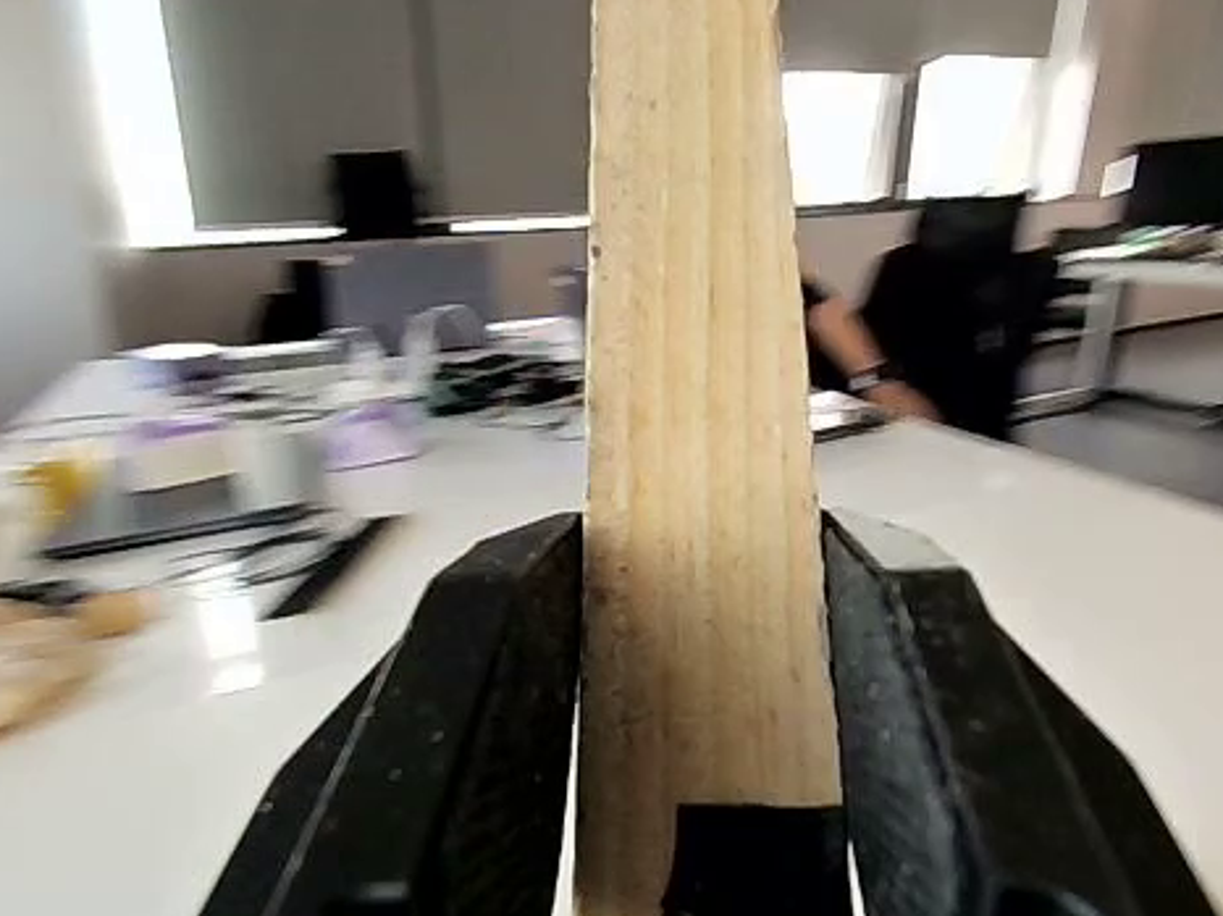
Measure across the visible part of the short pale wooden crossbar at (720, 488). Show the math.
Actual size ≈ 2.8 cm
Edges: (585, 496), (813, 484)
Size in the image = √((813 - 585)² + (496 - 484)²) = 228 px
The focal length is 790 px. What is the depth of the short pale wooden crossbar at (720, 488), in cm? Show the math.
Distance = focal length × actual size / size in the image = 790 × 2.8 / 228 = 9.7 cm
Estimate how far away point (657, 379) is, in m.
0.10
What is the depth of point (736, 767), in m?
0.09
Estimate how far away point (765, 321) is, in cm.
10.3
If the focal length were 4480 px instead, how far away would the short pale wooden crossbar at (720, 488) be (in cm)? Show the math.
Distance = focal length × actual size / size in the image = 4480 × 2.8 / 228 = 55.0 cm
